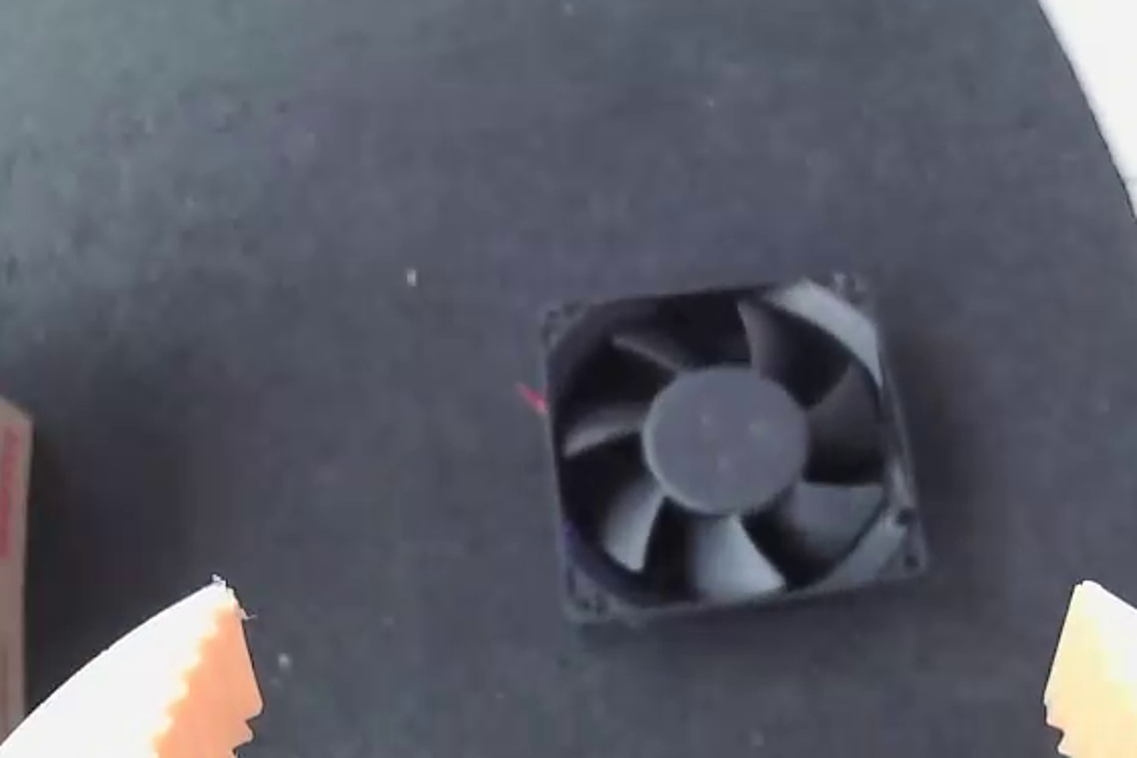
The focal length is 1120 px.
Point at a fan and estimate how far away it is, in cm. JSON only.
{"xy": [730, 462], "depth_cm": 28.9}
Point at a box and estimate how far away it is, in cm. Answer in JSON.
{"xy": [5, 428], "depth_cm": 30.0}
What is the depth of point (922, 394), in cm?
32.9
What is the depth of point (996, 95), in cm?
37.2
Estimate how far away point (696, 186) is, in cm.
35.4
